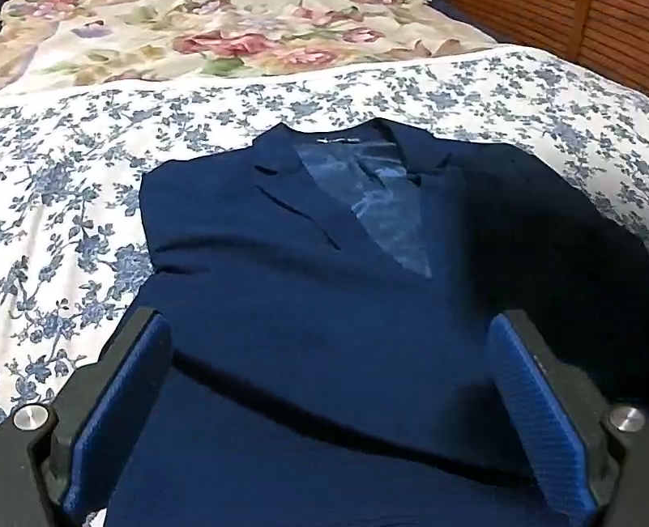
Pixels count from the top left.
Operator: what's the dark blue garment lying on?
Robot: it's lying on a white cloth with a blue floral pattern.
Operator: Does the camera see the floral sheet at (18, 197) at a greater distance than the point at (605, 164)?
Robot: no
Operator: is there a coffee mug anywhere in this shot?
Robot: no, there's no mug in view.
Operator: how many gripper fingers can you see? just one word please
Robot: two
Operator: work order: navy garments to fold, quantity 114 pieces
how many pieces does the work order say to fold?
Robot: 114 pieces
